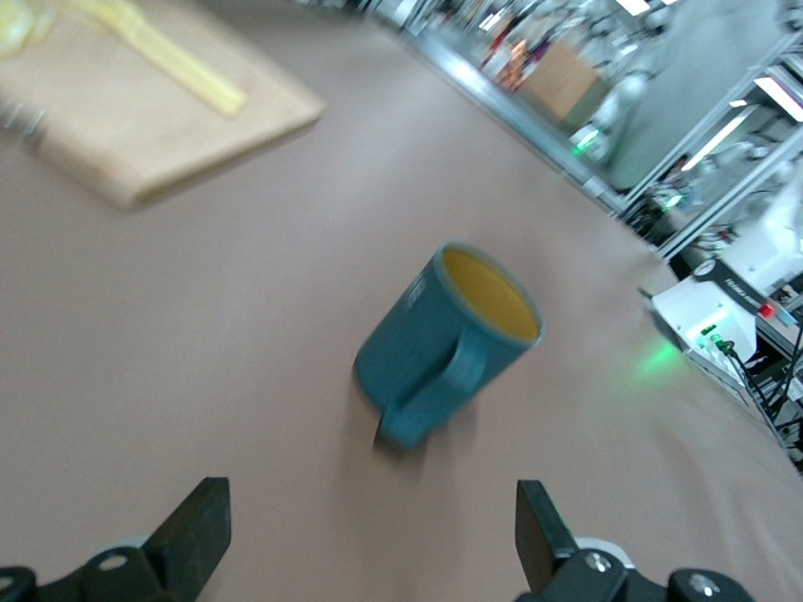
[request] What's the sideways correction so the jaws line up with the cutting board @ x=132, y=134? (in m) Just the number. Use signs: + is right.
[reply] -0.171
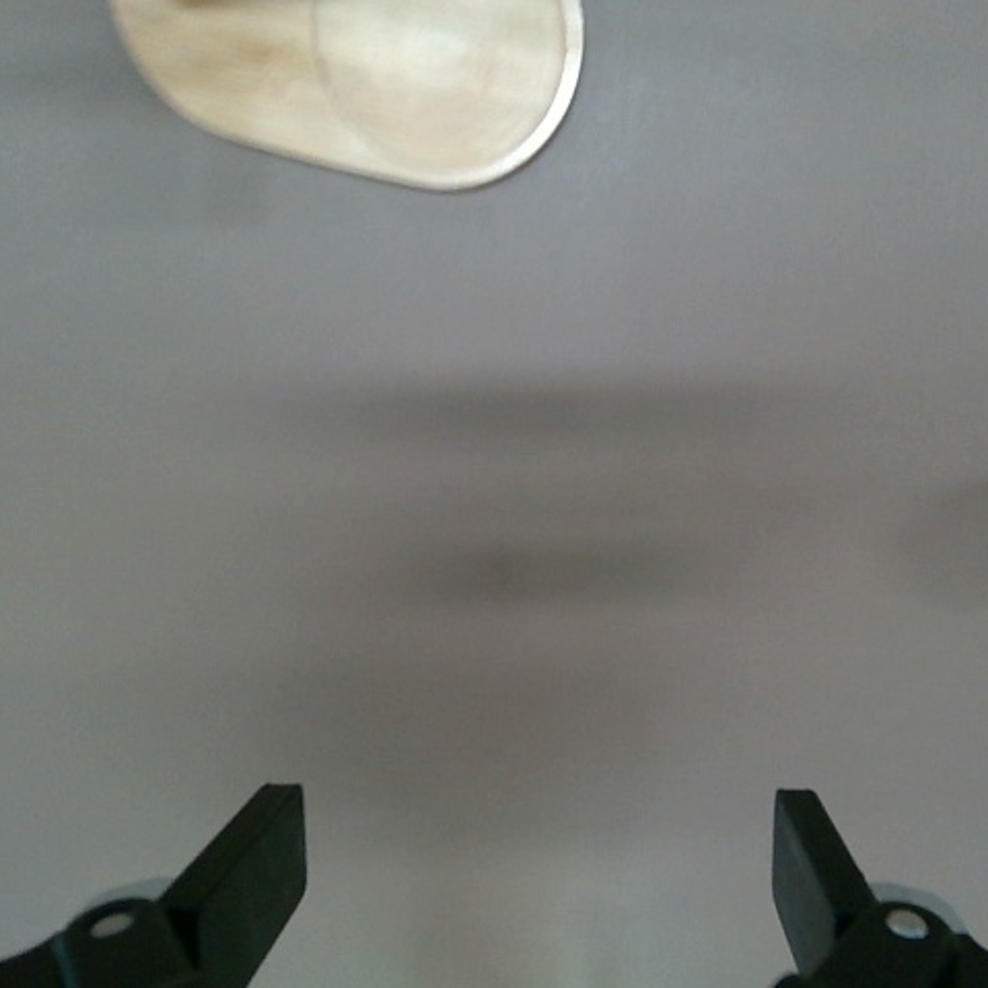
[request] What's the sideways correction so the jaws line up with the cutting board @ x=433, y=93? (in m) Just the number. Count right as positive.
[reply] -0.067
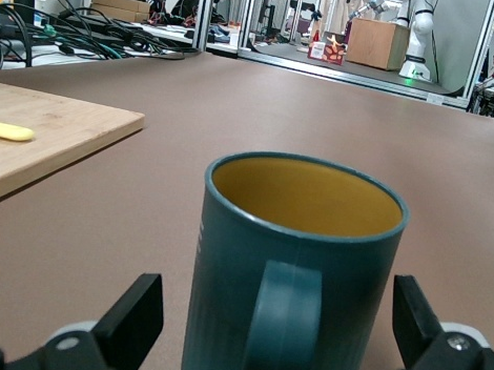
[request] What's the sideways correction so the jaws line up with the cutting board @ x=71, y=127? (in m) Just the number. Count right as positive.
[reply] -0.216
